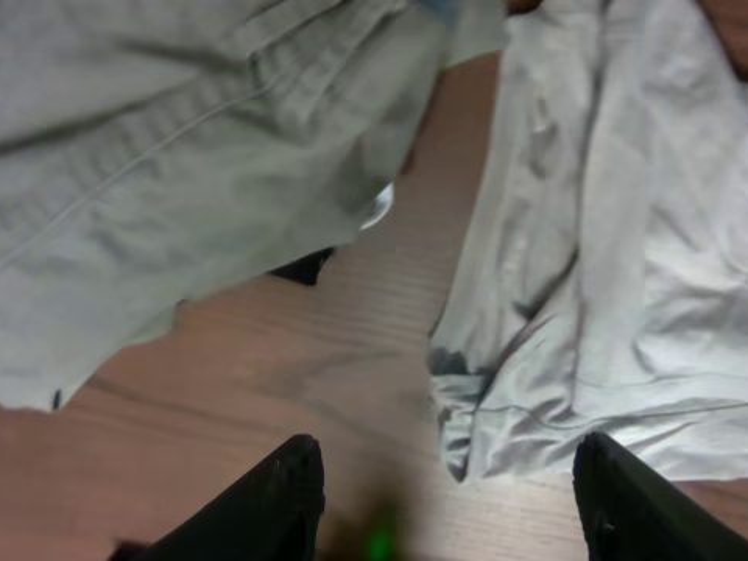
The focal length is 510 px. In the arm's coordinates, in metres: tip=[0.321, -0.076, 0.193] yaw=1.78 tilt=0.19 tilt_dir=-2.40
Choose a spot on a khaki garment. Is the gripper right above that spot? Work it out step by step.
Khaki garment: at (151, 142)
Going straight down, the gripper lands at: (483, 237)
Offset right in the image ≈ -0.102 m
Offset up in the image ≈ 0.054 m
Image right, in the arm's axes = (cos(yaw), sin(yaw)) = (cos(1.78), sin(1.78)) = (-0.208, 0.978)
Image up, in the arm's axes = (-sin(yaw), cos(yaw)) = (-0.978, -0.208)
Move = offset right · image right + offset up · image up = -0.102 · (-0.208, 0.978) + 0.054 · (-0.978, -0.208) = (-0.032, -0.111) m
New position = tip + move = (0.321, -0.076) + (-0.032, -0.111) = (0.289, -0.187) m
Length of the move = √((-0.032)² + (-0.111)²) = 0.116 m
Lined up (within 0.02 m)? 0.116 ≥ 0.02, so no
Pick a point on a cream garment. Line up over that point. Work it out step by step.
Cream garment: at (695, 265)
Going straight down, the gripper lands at: (483, 237)
Offset right in the image ≈ 0.119 m
Offset up in the image ≈ -0.012 m
Image right, in the arm's axes = (cos(yaw), sin(yaw)) = (cos(1.78), sin(1.78)) = (-0.208, 0.978)
Image up, in the arm's axes = (-sin(yaw), cos(yaw)) = (-0.978, -0.208)
Move = offset right · image right + offset up · image up = 0.119 · (-0.208, 0.978) + (-0.012) · (-0.978, -0.208) = (-0.013, 0.119) m
New position = tip + move = (0.321, -0.076) + (-0.013, 0.119) = (0.308, 0.043) m
Length of the move = √((-0.013)² + 0.119²) = 0.120 m
Lined up before the move (within 0.02 m)? 0.120 ≥ 0.02, so no
